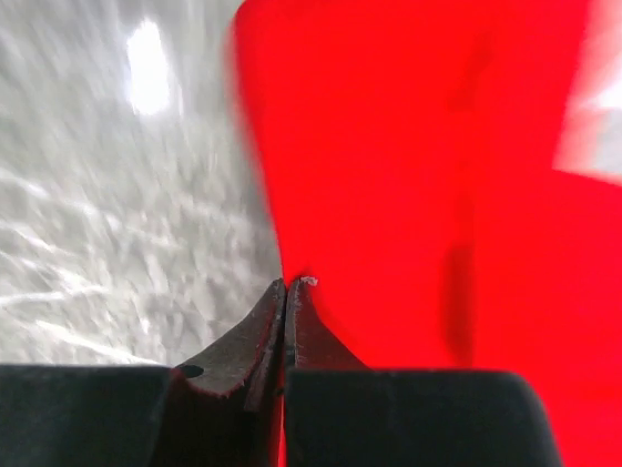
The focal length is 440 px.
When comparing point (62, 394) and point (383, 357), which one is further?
point (383, 357)

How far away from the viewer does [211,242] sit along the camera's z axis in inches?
10.27

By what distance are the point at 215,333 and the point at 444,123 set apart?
0.613 feet

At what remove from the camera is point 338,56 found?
241mm

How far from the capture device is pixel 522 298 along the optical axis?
27.0 cm

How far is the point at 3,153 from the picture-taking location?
0.244m

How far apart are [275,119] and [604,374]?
0.852 feet

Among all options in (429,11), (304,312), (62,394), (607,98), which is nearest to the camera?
(62,394)

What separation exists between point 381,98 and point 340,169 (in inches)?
1.81

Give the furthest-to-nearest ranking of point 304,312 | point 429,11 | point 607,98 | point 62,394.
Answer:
point 607,98 > point 429,11 > point 304,312 > point 62,394

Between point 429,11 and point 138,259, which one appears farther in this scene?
point 138,259

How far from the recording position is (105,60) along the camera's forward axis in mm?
238

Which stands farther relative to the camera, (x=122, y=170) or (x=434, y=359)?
(x=434, y=359)

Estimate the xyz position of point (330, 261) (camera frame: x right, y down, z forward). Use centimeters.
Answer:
(1.2, 1.7, 26.6)

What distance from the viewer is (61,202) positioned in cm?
25.1

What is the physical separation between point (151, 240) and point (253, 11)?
141 mm

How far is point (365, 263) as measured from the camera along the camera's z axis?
0.877 feet

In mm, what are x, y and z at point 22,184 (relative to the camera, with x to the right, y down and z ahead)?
(-167, -28, 248)

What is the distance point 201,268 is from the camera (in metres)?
0.264

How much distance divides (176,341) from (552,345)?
237 millimetres

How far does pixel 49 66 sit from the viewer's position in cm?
23.6

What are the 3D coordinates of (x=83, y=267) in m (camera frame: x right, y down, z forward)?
(-0.137, 0.021, 0.259)

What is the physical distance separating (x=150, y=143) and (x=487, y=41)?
0.646ft
